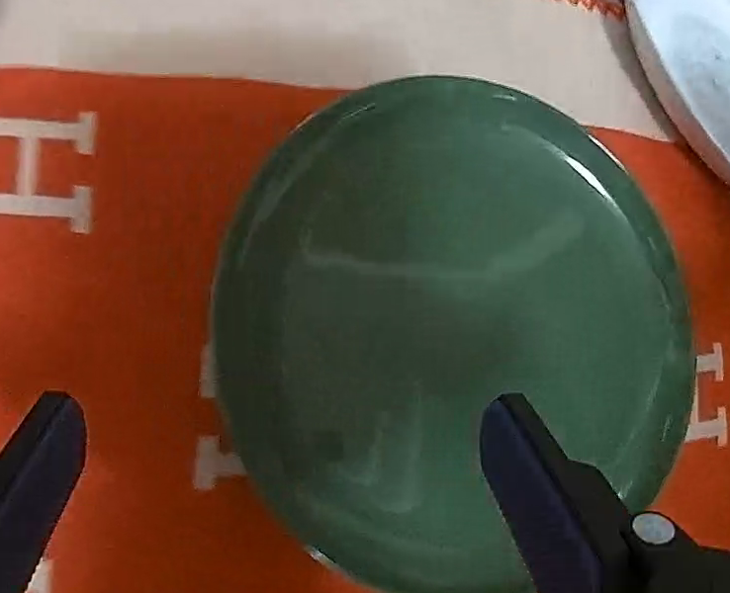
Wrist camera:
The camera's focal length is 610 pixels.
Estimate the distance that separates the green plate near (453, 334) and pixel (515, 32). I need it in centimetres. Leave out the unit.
14.1
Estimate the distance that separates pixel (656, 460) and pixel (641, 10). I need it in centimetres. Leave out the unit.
20.3
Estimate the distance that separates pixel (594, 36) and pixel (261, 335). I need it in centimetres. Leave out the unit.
21.5
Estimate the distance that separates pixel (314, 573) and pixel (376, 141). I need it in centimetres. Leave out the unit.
13.5
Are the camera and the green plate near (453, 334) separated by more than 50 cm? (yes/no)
No
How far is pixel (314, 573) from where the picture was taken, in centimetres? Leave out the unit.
16.9
